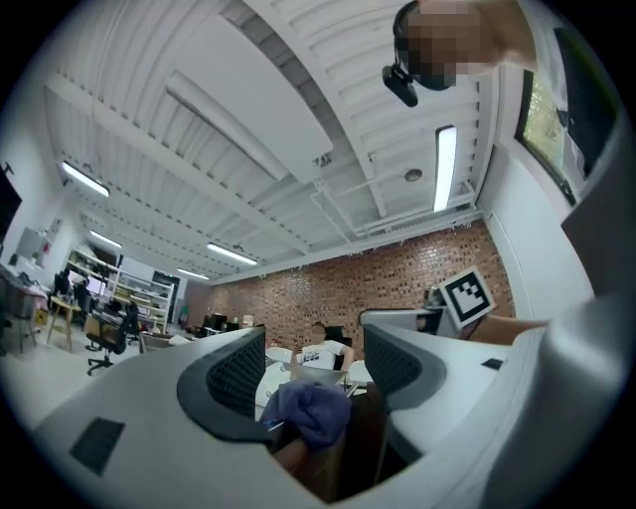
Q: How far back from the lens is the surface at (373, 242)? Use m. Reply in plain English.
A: Roughly 2.6 m from the viewpoint.
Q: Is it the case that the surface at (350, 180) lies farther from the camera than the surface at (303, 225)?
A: No.
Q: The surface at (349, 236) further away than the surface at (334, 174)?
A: Yes.
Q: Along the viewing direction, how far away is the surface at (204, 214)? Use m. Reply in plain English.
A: I'd say 2.4 m.
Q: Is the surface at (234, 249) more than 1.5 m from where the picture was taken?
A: Yes.
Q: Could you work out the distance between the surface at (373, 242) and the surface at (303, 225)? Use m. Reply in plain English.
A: My estimate is 1.3 m.
